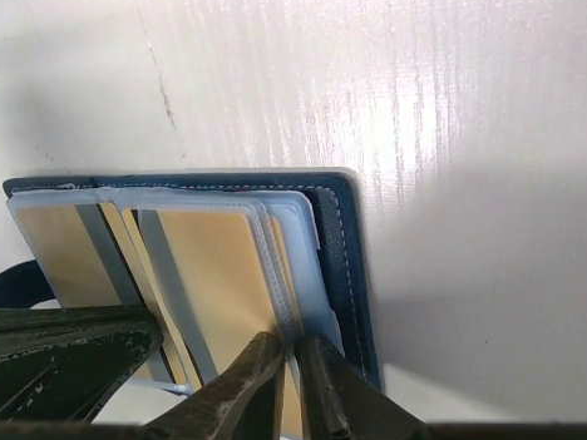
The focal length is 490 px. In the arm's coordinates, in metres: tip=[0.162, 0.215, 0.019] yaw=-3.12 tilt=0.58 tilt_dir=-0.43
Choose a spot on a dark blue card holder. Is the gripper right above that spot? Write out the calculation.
Dark blue card holder: pixel (21, 286)
Where the gripper would land: (294, 344)
Offset right in the picture ≈ -0.137 m
Offset up in the picture ≈ -0.024 m, ignoring height (the point only appears above the landing spot because of the viewpoint)
Picture right, in the arm's axes = (cos(yaw), sin(yaw)) = (cos(-3.12), sin(-3.12)) = (-1.000, -0.022)
Picture up, in the arm's axes = (-sin(yaw), cos(yaw)) = (0.022, -1.000)
Move = offset right · picture right + offset up · picture up = -0.137 · (-1.000, -0.022) + (-0.024) · (0.022, -1.000) = (0.136, 0.027) m
Goal = tip + move = (0.162, 0.215) + (0.136, 0.027) = (0.298, 0.242) m
Length of the move = √(0.136² + 0.027²) = 0.139 m
Lined up (within 0.02 m)? 0.139 ≥ 0.02, so no
